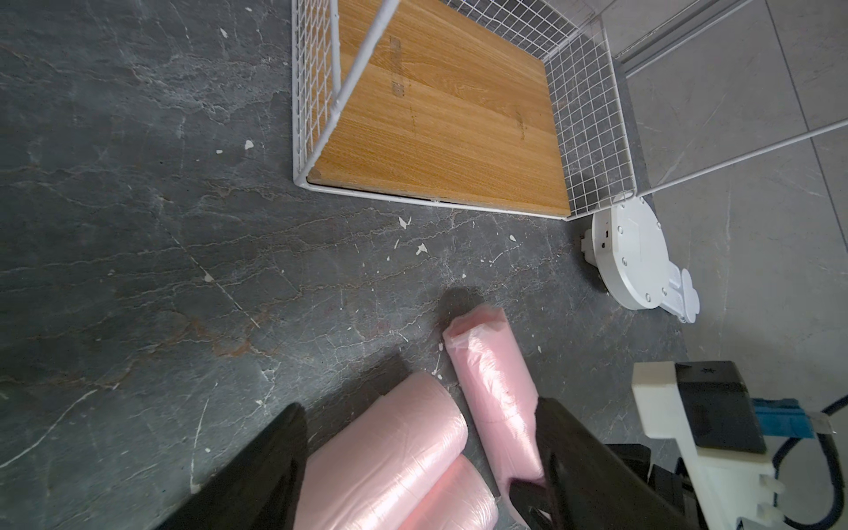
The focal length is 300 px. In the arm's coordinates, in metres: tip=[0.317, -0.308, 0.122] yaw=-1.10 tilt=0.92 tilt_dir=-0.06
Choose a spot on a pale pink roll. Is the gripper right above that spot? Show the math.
Pale pink roll: pixel (499, 389)
Where the gripper would land: (327, 387)
Error right in the image ≈ 0.101 m
Error up in the image ≈ -0.003 m
Image right, in the arm's axes = (cos(yaw), sin(yaw)) = (cos(-1.10), sin(-1.10)) = (0.454, -0.891)
Image up, in the arm's axes = (-sin(yaw), cos(yaw)) = (0.891, 0.454)
Move = error right × image right + error up × image up = 0.101 × (0.454, -0.891) + (-0.003) × (0.891, 0.454) = (0.043, -0.091) m
New position = tip + move = (0.317, -0.308) + (0.043, -0.091) = (0.360, -0.399) m
Distance to move = √(0.043² + (-0.091)²) = 0.101 m
Lined up (within 0.02 m)? 0.101 ≥ 0.02, so no
